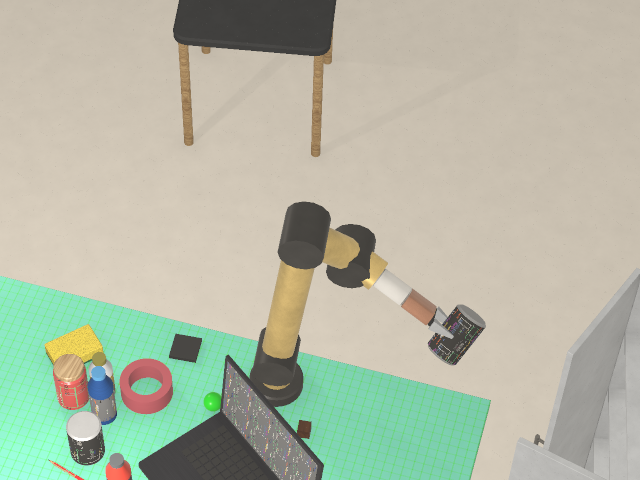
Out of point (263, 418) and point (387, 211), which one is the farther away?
point (387, 211)
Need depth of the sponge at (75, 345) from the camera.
12.3 ft
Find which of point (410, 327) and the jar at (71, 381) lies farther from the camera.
point (410, 327)
